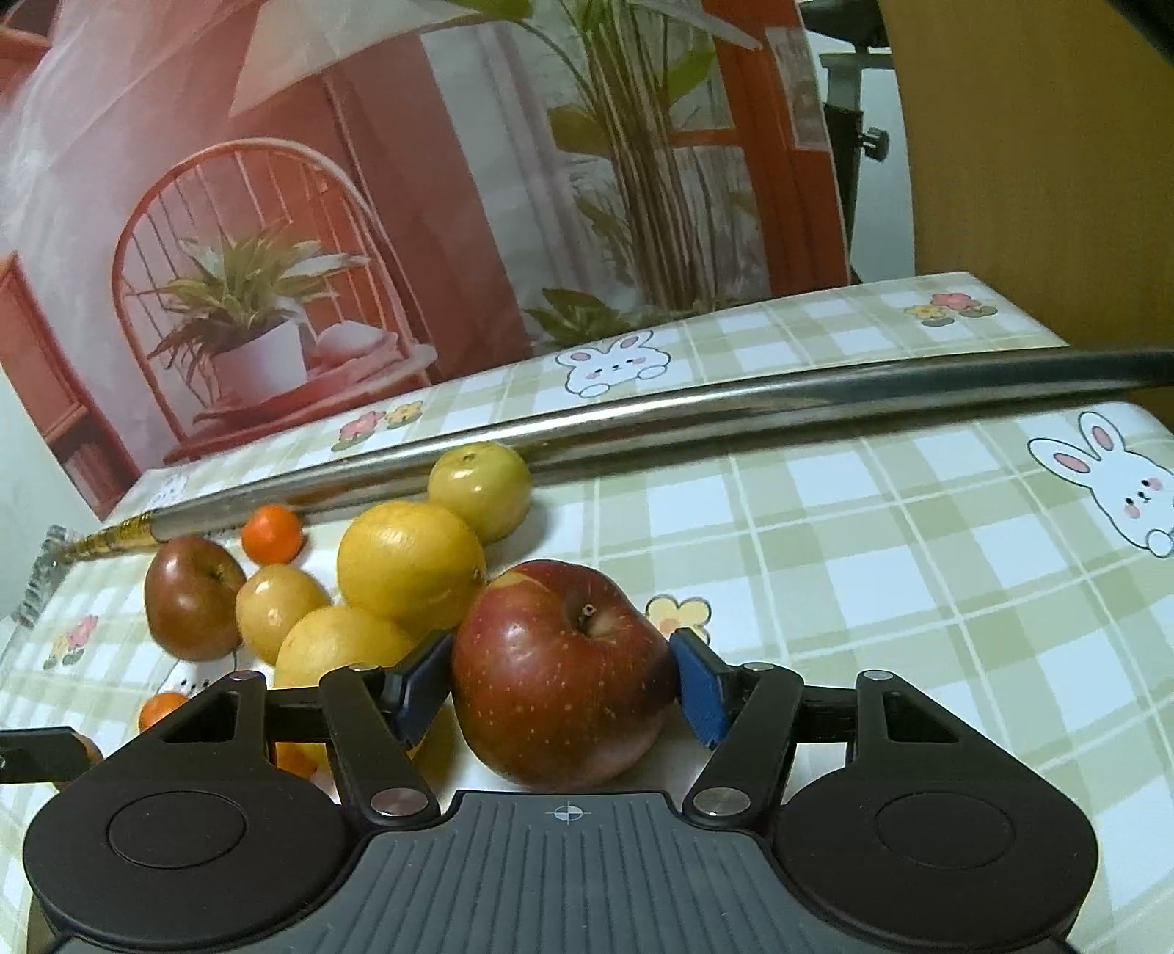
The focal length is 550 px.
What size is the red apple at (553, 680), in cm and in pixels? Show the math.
True size ≈ 5.3 cm
Edges: (474, 753), (634, 607)
Size in the image = √((634 − 474)² + (753 − 607)²) = 217 px
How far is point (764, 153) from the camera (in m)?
0.46
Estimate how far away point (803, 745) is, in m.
0.13
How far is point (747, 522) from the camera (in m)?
0.22
